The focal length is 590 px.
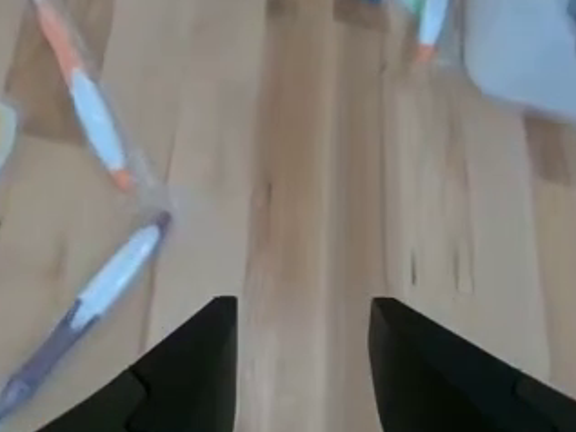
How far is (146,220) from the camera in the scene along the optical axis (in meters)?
0.291

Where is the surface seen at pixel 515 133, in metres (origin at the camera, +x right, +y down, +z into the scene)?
(0.143, -0.052, 0.385)

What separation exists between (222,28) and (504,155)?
0.189 meters

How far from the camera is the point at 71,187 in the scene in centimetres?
28.5

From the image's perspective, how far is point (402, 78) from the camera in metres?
0.373

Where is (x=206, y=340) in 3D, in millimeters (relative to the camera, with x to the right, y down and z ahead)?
(-12, 18, 84)

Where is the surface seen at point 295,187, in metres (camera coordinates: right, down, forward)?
(0.003, -0.015, 0.323)

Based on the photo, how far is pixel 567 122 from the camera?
402mm

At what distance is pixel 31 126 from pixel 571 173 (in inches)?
12.78

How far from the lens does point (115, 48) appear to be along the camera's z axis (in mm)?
319

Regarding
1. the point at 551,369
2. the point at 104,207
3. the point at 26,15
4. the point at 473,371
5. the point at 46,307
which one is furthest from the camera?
the point at 551,369

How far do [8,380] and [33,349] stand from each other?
0.054 feet

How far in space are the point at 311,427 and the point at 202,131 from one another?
0.161 meters

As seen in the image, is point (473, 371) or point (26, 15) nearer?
point (473, 371)

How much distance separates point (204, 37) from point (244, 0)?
0.127ft

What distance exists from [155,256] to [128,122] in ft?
0.244

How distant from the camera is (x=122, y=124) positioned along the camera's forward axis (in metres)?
0.304

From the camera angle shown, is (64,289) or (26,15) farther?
(26,15)

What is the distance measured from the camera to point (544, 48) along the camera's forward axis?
33.9 centimetres

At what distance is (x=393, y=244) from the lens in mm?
330

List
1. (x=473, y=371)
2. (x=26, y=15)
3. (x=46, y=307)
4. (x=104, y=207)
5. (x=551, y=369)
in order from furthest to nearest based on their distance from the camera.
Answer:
1. (x=551, y=369)
2. (x=26, y=15)
3. (x=104, y=207)
4. (x=46, y=307)
5. (x=473, y=371)

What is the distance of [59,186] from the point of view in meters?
0.283

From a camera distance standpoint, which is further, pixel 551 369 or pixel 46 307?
pixel 551 369
